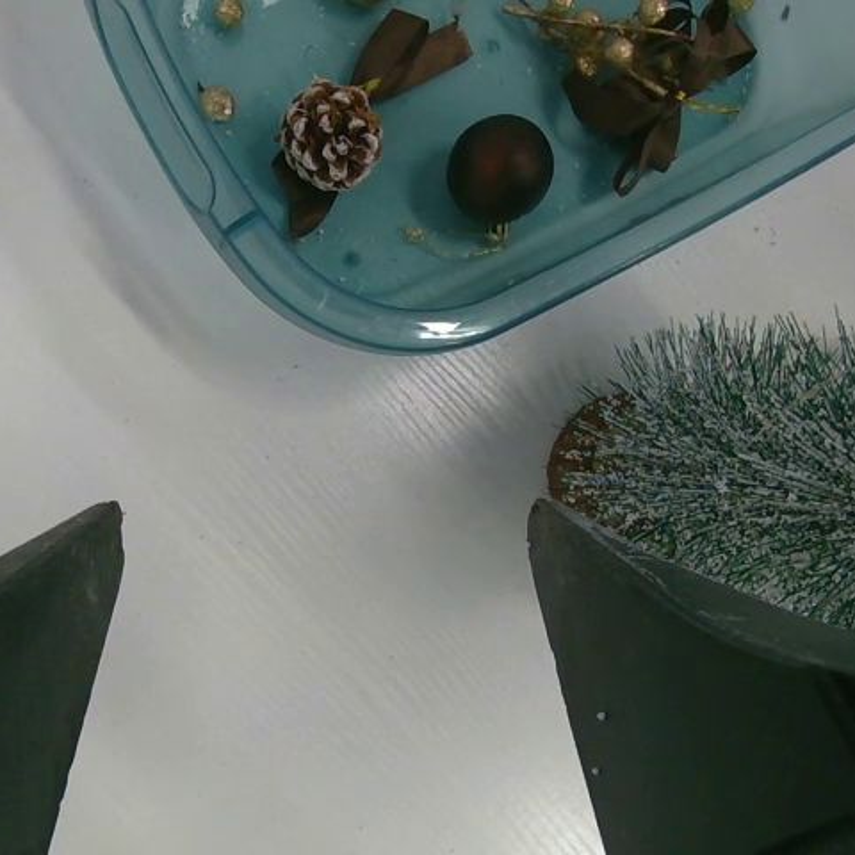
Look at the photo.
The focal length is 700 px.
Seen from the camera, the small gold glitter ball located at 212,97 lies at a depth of 12.3 in.
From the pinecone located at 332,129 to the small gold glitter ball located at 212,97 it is 2.4 in.
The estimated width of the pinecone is 1.7 in.
